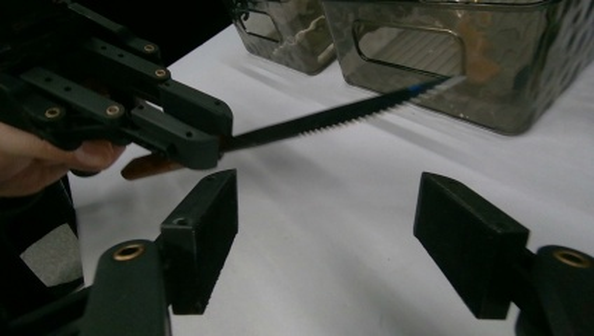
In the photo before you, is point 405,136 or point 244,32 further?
point 244,32

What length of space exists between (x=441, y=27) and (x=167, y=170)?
0.17m

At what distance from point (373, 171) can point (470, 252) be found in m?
0.13

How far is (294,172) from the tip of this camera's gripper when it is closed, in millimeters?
112

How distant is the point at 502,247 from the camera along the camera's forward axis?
6.4 cm

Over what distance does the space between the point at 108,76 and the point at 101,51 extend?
0.046 feet

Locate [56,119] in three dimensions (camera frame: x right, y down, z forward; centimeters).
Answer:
(-10.1, -2.0, 12.7)

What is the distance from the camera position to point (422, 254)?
0.15 meters

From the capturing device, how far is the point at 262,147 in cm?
26.0

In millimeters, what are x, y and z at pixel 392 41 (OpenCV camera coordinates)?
(62, -82, 197)

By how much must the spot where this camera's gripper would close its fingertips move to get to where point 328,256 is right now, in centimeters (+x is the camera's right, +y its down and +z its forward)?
(0.9, 4.3, 5.7)

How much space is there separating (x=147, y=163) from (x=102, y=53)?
64mm

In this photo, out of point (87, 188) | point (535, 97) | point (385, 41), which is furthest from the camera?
point (87, 188)

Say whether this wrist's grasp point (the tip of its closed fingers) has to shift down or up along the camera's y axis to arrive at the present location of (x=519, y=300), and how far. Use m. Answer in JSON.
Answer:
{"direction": "down", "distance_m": 0.021}

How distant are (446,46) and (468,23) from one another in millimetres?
20

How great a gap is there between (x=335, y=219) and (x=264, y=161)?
0.287ft

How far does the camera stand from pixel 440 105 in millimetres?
203

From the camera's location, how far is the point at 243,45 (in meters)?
0.43

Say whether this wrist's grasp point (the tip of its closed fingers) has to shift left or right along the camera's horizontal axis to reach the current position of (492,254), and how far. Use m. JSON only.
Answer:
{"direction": "right", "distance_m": 0.033}

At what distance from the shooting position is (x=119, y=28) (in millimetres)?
170

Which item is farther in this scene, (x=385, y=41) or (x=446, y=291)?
(x=385, y=41)

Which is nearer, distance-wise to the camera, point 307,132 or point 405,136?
point 307,132

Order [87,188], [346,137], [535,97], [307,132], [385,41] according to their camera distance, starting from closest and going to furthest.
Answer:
1. [307,132]
2. [535,97]
3. [385,41]
4. [346,137]
5. [87,188]

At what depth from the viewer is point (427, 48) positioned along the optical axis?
17.9 cm

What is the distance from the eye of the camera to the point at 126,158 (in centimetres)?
33.7

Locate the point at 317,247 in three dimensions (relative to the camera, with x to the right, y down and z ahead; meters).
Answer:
(0.012, 0.046, 0.176)

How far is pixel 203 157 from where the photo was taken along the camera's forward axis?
145 mm
